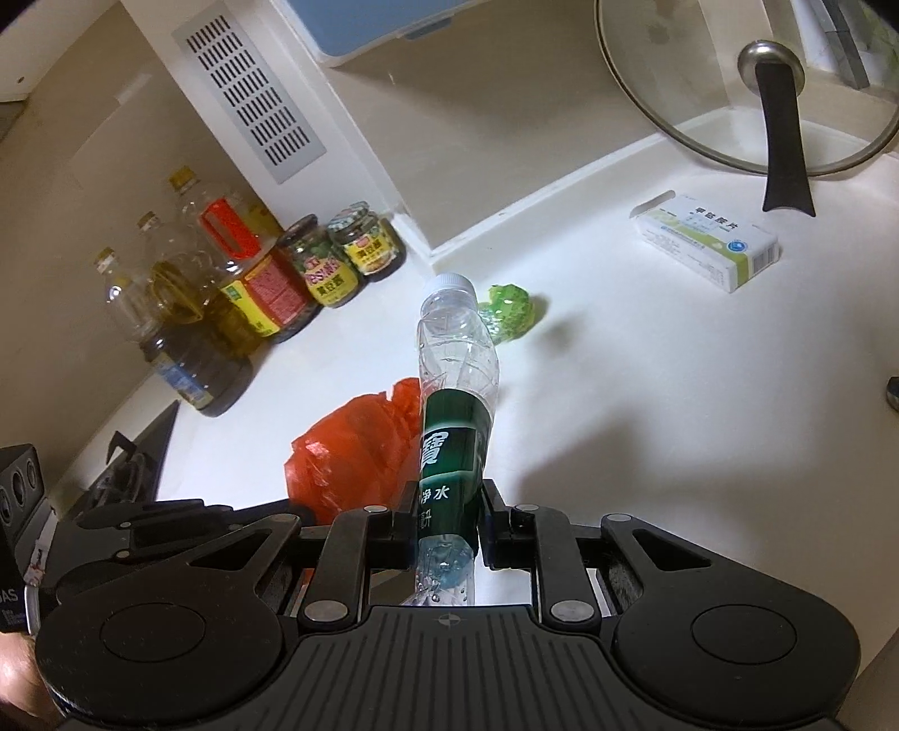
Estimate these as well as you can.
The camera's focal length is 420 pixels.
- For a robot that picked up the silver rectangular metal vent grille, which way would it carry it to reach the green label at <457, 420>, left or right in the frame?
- Right
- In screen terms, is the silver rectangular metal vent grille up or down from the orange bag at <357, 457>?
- Up
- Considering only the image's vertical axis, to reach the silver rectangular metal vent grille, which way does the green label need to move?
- Up
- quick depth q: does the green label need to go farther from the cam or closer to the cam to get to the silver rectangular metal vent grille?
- Farther
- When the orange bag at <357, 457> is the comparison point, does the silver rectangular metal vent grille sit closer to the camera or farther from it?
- Farther
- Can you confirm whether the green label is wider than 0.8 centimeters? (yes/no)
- Yes
